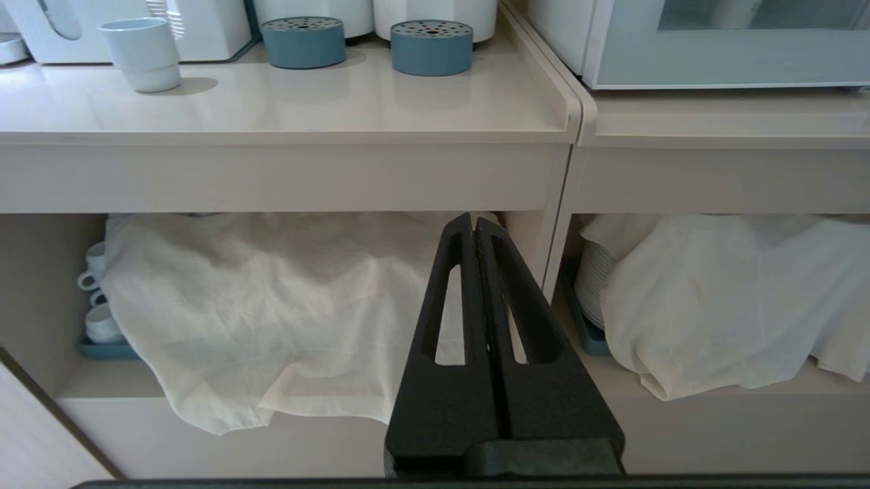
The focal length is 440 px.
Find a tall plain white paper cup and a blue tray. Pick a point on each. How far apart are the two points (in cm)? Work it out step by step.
Tall plain white paper cup: at (140, 41), depth ≈ 51.8 cm
Blue tray: at (593, 340), depth ≈ 84.0 cm
Difference across the image ≈ 78.2 cm
Depth difference = 84.0 − 51.8 = 32.2 cm
Total distance = √(difference across the image² + depth difference²) = √(78.2² + 32.2²) = 84.6 cm
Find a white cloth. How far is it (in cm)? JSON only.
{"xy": [267, 301], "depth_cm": 75.0}
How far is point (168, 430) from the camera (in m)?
0.83
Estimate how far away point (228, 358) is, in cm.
79.8
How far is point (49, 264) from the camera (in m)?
0.76
